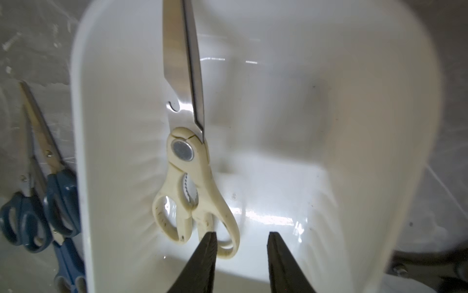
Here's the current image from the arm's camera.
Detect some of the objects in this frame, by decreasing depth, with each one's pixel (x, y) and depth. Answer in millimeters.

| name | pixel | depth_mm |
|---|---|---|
| blue-handled scissors | [70, 277] | 214 |
| blue-handled scissors | [61, 206] | 189 |

